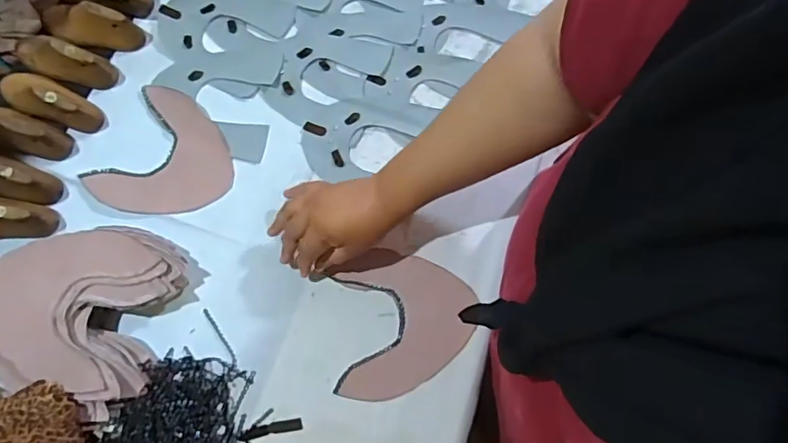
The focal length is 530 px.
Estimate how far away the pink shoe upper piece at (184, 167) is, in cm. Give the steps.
Endpoints: (190, 96), (109, 206)
True size ≈ 16.9 cm
Size in pixels = √((190 - 109)² + (206 - 96)²) = 137 px
Distance from the camera = focal length · true size / size in pixels = 530 · 16.9 / 137 = 65.4 cm
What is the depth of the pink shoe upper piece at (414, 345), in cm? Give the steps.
Endpoints: (386, 249), (386, 400)
True size ≈ 17.1 cm
Size in pixels = 400 - 249 = 151 px
Distance from the camera = focal length · true size / size in pixels = 530 · 17.1 / 151 = 60.0 cm
